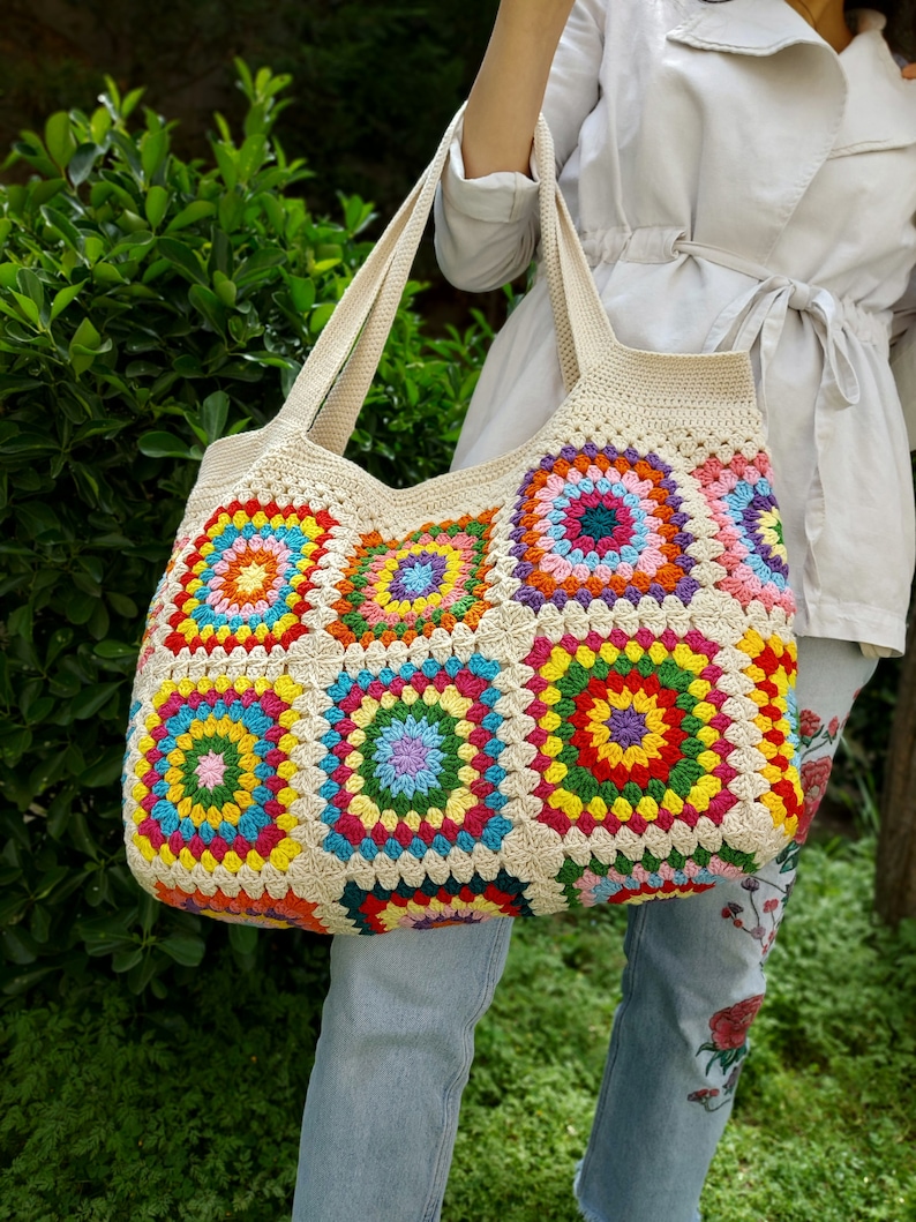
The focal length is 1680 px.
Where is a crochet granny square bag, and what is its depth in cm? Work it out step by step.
Position in the image: (473, 645)
Edges: (130, 847), (766, 469)
Size in the image = √((766 − 130)² + (847 − 469)²) = 740 px
Actual size ≈ 50.0 cm
Distance from the camera = focal length × actual size ÷ size in the image = 1680 × 50.0 ÷ 740 = 113.5 cm
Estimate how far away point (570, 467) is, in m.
1.159
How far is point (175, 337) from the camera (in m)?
1.565
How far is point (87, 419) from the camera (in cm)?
148.3
